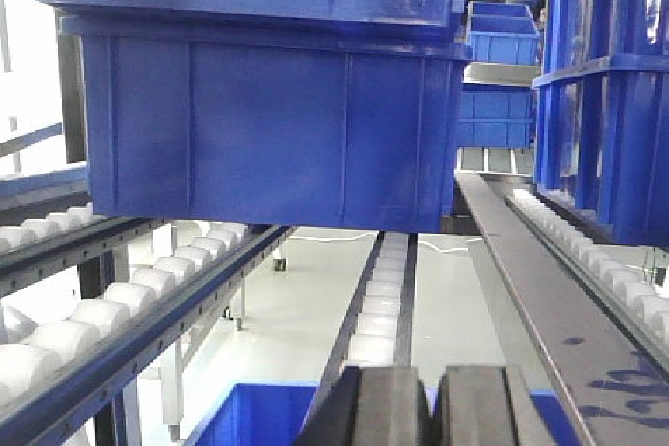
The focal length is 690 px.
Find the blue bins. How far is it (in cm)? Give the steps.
Location: (268, 146)
Edge pixels: (84, 70), (462, 70)
Size in pixels = 462 − 84 = 378 px
Physical size ≈ 32.0 cm
Depth = focal length × physical size ÷ size in pixels = 690 × 32.0 ÷ 378 = 58.4 cm
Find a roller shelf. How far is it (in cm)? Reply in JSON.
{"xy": [114, 302], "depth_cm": 43.3}
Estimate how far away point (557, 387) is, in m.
0.31
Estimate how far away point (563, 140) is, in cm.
89.8
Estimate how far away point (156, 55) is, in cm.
59.1
